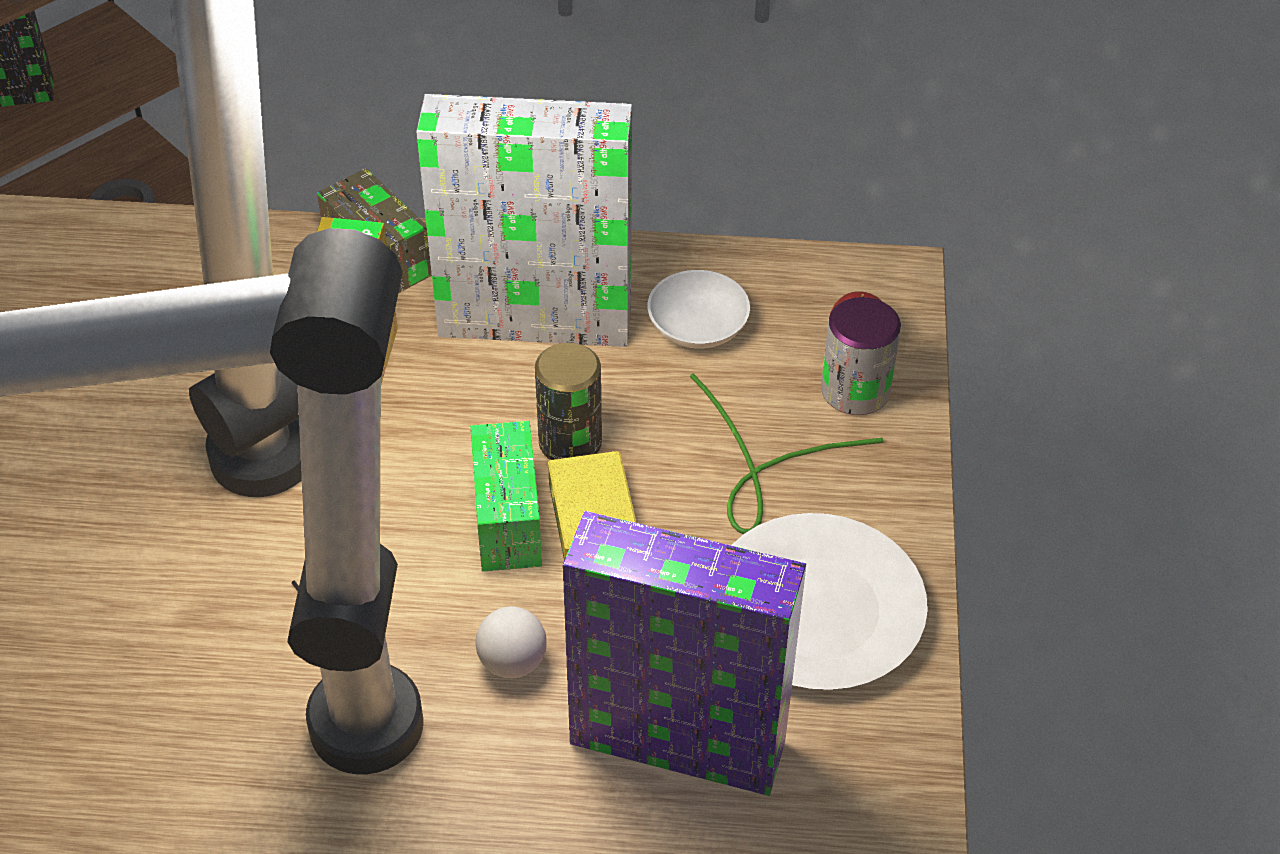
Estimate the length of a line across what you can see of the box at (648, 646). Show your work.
True size ≈ 19.6 cm
Edge pixels: (565, 627), (792, 680)
Size in pixels = √((792 − 565)² + (680 − 627)²) = 233 px
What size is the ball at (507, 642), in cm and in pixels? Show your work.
True size ≈ 6.6 cm
Edge pixels: (475, 642), (546, 642)
Size in pixels = 546 − 475 = 71 px
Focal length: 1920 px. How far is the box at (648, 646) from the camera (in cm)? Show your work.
Distance from the camera = focal length × true size ÷ size in pixels = 1920 × 19.6 ÷ 233 = 161.5 cm
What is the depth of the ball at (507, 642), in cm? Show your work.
Distance from the camera = focal length × true size ÷ size in pixels = 1920 × 6.6 ÷ 71 = 178.5 cm
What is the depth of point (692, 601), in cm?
154.5
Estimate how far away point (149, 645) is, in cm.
183.8
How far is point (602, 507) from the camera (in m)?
1.906
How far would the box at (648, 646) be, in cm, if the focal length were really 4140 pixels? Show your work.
Distance from the camera = focal length × true size ÷ size in pixels = 4140 × 19.6 ÷ 233 = 348.3 cm
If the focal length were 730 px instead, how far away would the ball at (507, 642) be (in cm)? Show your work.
Distance from the camera = focal length × true size ÷ size in pixels = 730 × 6.6 ÷ 71 = 67.9 cm
